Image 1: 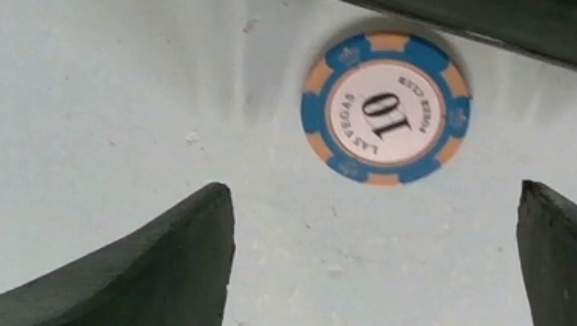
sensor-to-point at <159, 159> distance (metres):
0.172
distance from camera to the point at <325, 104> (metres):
0.156
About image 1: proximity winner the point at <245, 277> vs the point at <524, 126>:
point at <524, 126>
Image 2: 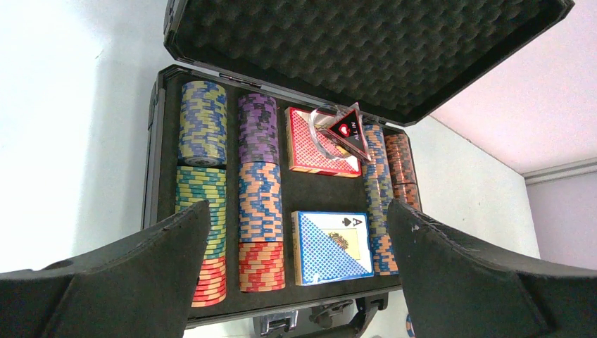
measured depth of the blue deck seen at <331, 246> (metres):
0.288
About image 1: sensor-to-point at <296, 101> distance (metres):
0.159
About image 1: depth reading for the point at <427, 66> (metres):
0.147
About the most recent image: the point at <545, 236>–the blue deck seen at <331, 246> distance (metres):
0.767
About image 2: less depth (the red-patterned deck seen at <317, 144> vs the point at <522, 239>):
red-patterned deck seen at <317, 144>
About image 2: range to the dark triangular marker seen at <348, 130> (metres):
0.326
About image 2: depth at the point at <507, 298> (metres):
0.062
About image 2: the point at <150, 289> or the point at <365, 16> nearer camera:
point at <150, 289>
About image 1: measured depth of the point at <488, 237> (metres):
0.171
